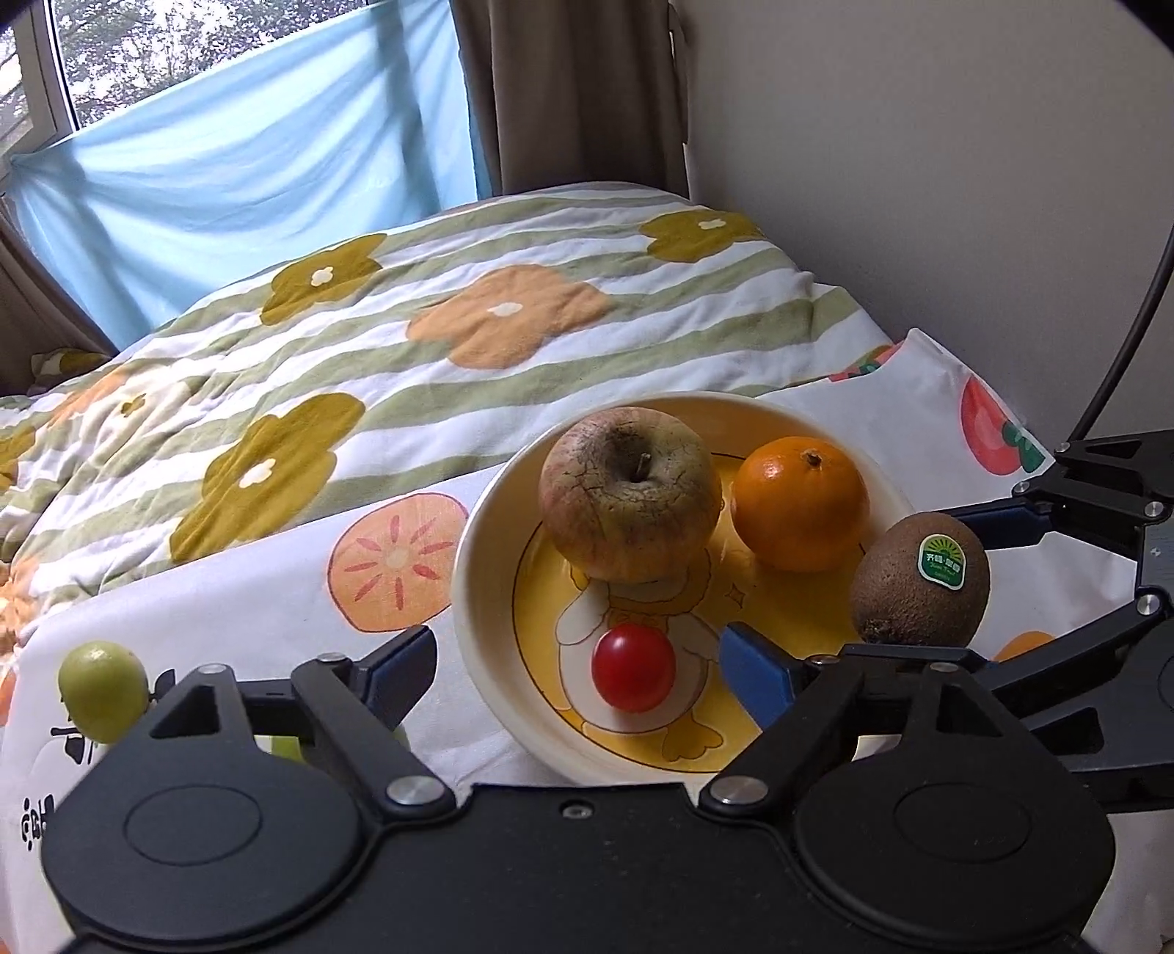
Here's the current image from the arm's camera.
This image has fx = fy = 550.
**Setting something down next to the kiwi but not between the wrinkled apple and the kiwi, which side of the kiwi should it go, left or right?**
Right

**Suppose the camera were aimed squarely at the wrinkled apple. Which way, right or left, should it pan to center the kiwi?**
Right

